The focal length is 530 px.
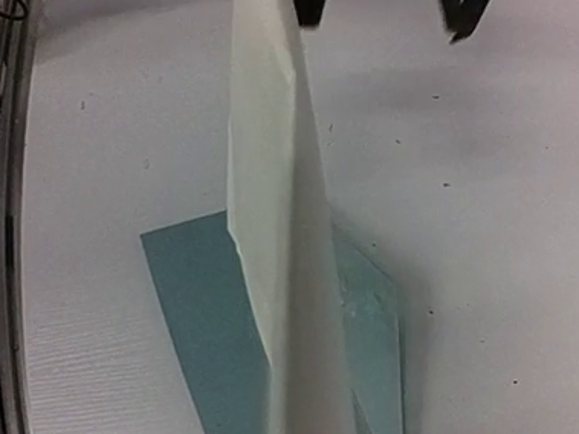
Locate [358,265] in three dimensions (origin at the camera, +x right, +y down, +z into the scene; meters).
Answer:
(0.054, 0.038, 0.407)

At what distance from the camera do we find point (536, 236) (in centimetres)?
44.0

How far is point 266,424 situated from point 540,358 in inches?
9.06

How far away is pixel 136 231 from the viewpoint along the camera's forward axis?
1.320 feet

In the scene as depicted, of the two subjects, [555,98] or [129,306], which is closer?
[129,306]

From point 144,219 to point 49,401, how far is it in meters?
0.158

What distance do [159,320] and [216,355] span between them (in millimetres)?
49

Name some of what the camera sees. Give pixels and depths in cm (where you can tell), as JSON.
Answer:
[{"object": "letter", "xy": [294, 350]}, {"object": "envelope", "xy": [202, 333], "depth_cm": 37.3}]

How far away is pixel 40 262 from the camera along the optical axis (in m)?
0.383

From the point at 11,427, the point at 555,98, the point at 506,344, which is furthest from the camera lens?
the point at 555,98

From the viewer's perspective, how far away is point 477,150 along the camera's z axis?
1.552 ft

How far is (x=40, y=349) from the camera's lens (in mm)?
354

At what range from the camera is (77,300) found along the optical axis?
0.374 m

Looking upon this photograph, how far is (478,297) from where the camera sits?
1.336 ft

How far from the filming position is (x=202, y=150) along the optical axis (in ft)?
1.441

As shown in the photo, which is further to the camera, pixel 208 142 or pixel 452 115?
pixel 452 115

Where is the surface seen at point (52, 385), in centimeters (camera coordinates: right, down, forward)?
(-17.5, 11.9, 34.4)

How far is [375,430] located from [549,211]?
0.264 meters
